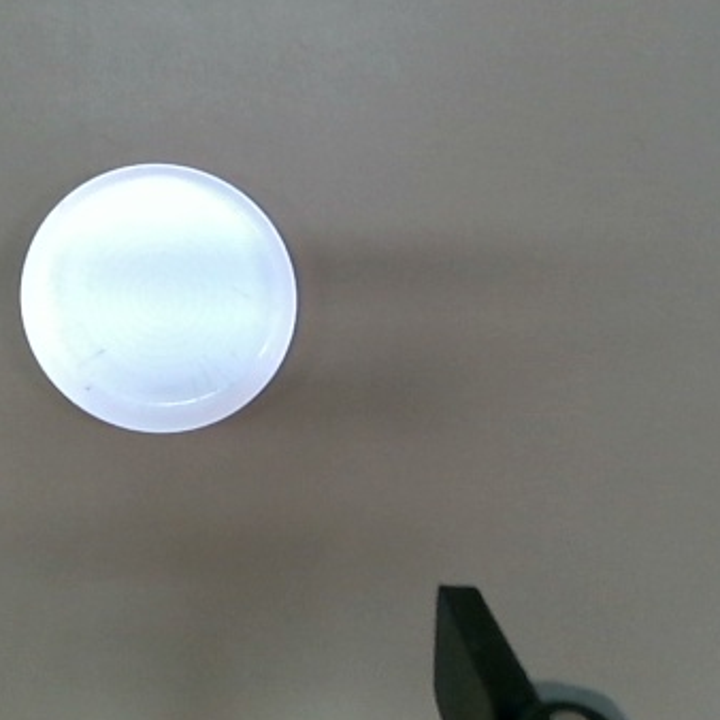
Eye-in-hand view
Q: Calculate the end-effector-frame translation, excluding approach, that aligns the gripper with the pink plate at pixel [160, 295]. A rough figure will do. Tell me briefly.
A: It needs 5 cm left and 2 cm up.
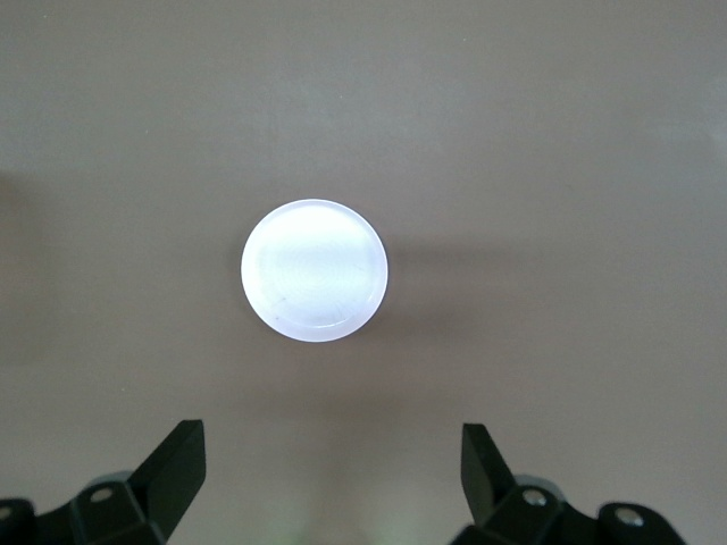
Q: Calculate the end-effector-frame translation, excluding approach, that aligns the gripper with the white plate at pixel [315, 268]. A rough figure will do. Tell me briefly.
A: It needs 5 cm left and 2 cm up.
